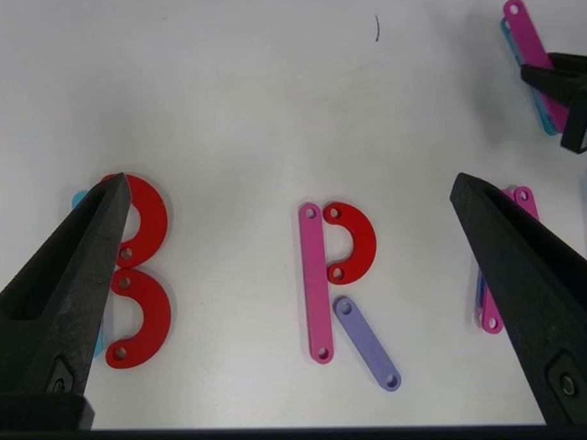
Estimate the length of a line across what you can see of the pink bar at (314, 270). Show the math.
Physical span: about 13.2 cm
Endpoints: (309, 203), (322, 363)
Span in pixels = sqrt((322 - 309)^2 + (363 - 203)^2) = 161 px
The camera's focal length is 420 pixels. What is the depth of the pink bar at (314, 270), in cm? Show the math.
Depth = focal length * physical span / span in pixels = 420 * 13.2 / 161 = 34.4 cm
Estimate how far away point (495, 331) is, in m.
0.362
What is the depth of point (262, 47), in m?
0.370
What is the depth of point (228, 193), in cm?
34.4
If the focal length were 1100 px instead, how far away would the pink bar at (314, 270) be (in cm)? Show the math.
Depth = focal length * physical span / span in pixels = 1100 * 13.2 / 161 = 90.2 cm
